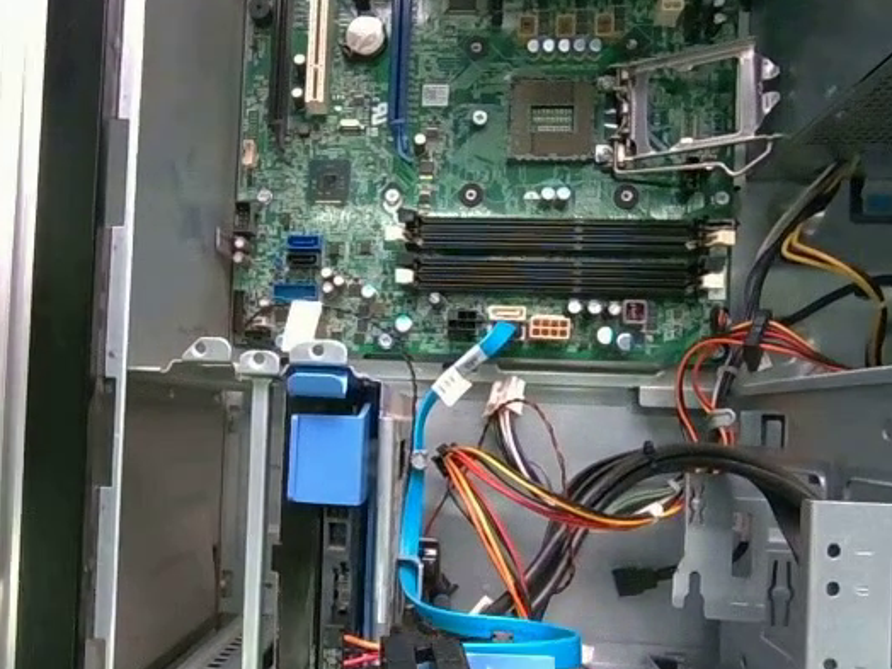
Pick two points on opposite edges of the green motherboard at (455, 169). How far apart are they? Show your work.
Physical size ~ 24.0 cm
Edge pixels: (240, 162), (731, 180)
Apparent size = sqrt((731 - 240)**2 + (180 - 162)**2) = 491 px
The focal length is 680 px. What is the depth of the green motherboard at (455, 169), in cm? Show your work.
Distance from the camera = focal length * physical size / apparent size = 680 * 24.0 / 491 = 33.2 cm
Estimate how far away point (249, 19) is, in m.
0.350
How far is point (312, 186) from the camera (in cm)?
34.2
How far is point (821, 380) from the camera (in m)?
0.225
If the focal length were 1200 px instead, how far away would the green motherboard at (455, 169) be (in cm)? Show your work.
Distance from the camera = focal length * physical size / apparent size = 1200 * 24.0 / 491 = 58.7 cm
